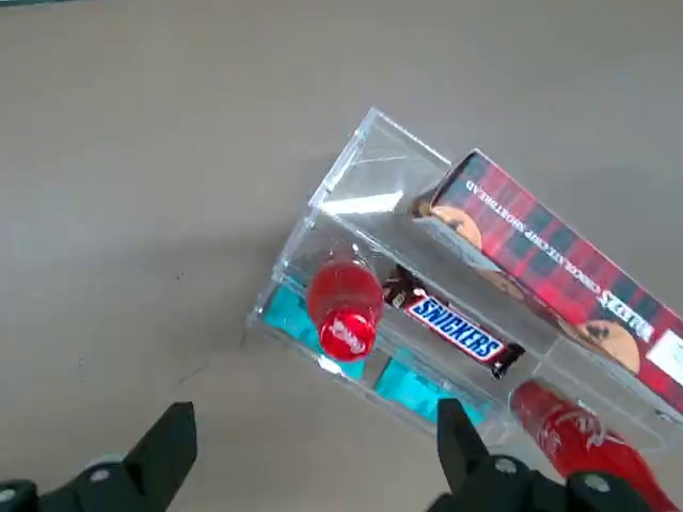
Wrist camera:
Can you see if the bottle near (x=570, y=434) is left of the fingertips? Nope.
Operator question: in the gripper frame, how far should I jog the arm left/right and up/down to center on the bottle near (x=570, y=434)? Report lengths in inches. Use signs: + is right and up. 6.9, -3.6
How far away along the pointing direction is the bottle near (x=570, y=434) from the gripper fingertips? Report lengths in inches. 5.3
